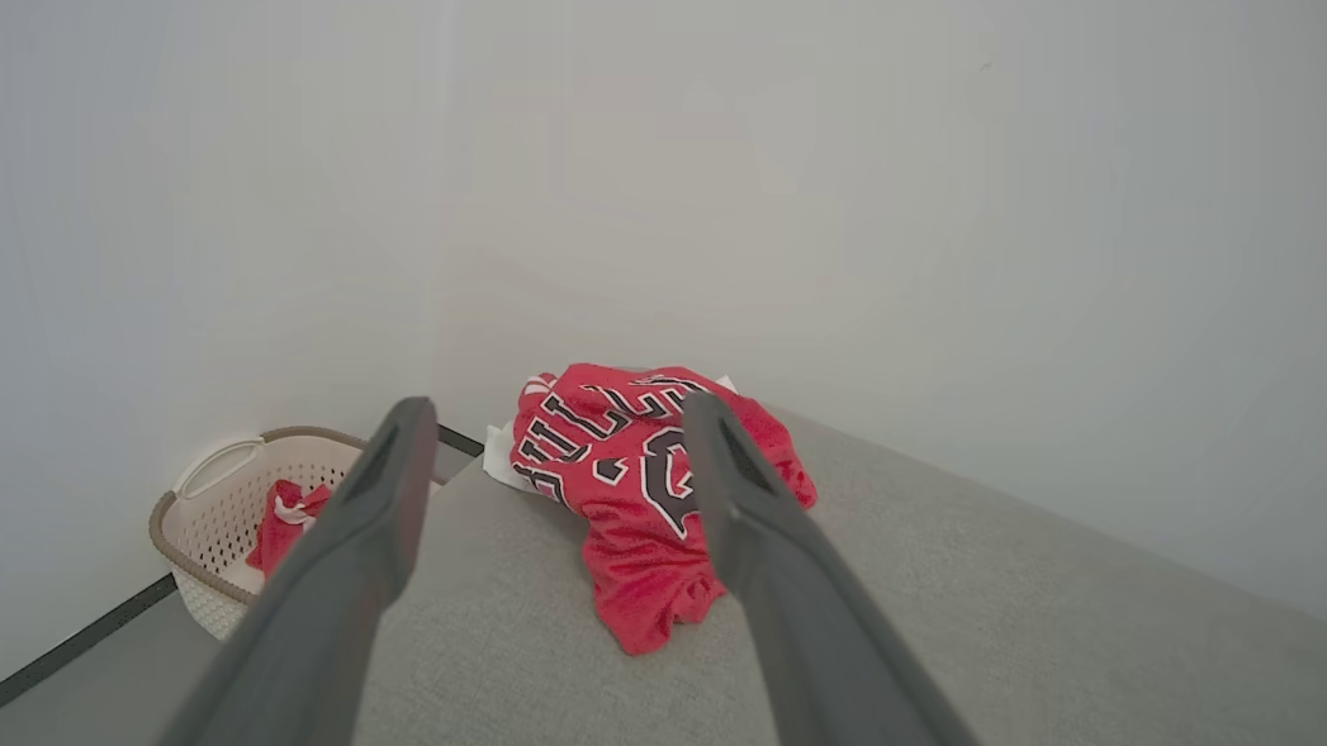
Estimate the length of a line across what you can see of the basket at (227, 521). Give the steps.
Actual span ≈ 22.8 cm
Edges: (179, 588), (297, 426)
Span in the image = √((297 − 179)² + (588 − 426)²) = 200 px
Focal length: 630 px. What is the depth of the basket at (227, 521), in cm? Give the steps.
Depth = focal length × actual span / span in the image = 630 × 22.8 / 200 = 71.8 cm
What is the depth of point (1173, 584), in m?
0.425
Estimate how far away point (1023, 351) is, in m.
0.606
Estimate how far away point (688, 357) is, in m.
0.772
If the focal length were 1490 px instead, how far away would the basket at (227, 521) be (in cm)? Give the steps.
Depth = focal length × actual span / span in the image = 1490 × 22.8 / 200 = 169.9 cm
